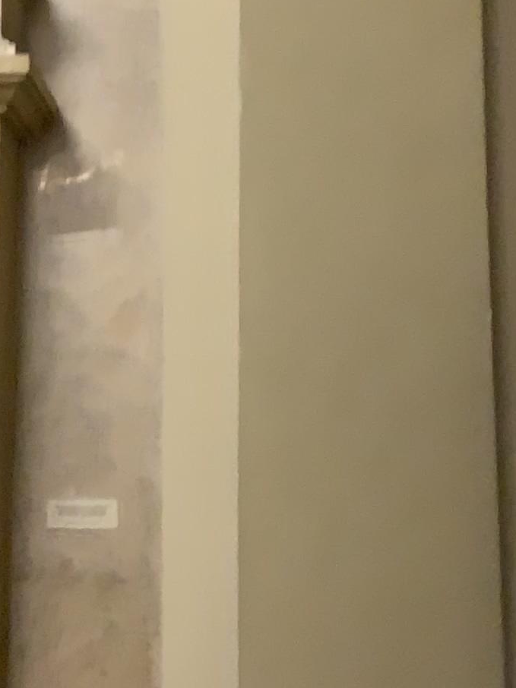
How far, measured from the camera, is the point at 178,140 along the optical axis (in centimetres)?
295

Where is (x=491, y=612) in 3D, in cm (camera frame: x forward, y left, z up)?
(255, -48, -55)

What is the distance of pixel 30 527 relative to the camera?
295cm

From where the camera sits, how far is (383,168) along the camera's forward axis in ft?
8.73

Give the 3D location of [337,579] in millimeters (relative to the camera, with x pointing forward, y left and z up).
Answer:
(2553, -164, -487)

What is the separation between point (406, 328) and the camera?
262 centimetres

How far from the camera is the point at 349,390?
2.60 m

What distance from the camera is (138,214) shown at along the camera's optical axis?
9.91 feet

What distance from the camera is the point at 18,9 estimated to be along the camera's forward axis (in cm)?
309

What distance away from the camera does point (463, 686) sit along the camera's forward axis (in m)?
2.53

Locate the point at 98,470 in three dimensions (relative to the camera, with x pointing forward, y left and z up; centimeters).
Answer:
(294, 39, -31)

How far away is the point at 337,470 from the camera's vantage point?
8.47 feet
